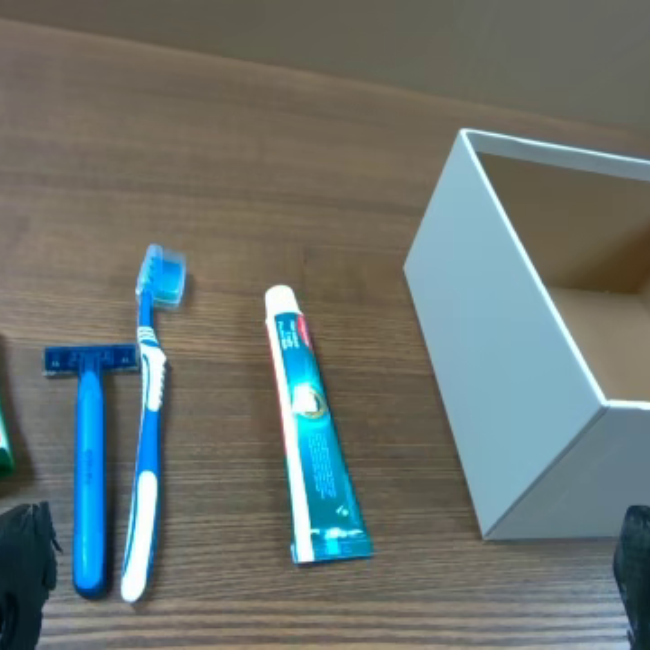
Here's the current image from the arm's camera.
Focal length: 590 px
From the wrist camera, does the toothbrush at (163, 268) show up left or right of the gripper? Left.
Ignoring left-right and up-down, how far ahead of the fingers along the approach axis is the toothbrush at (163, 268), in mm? 232 millimetres.
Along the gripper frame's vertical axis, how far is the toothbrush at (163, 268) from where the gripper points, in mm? Down by 41 millimetres.
